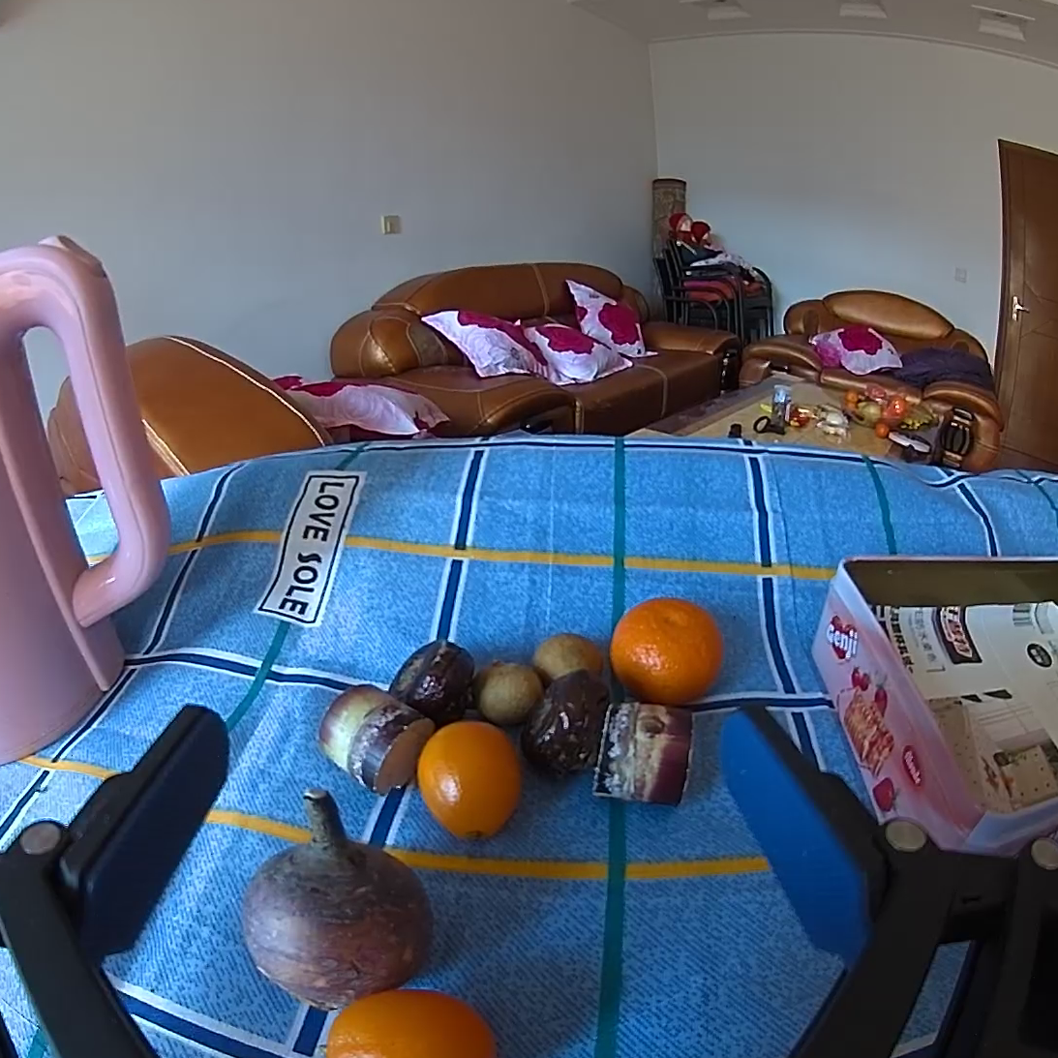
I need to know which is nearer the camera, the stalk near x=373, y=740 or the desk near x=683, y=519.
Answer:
stalk
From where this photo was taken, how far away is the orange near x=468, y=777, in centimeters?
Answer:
17.8
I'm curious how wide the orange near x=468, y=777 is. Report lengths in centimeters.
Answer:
3.5
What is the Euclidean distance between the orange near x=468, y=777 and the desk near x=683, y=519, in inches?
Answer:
7.2
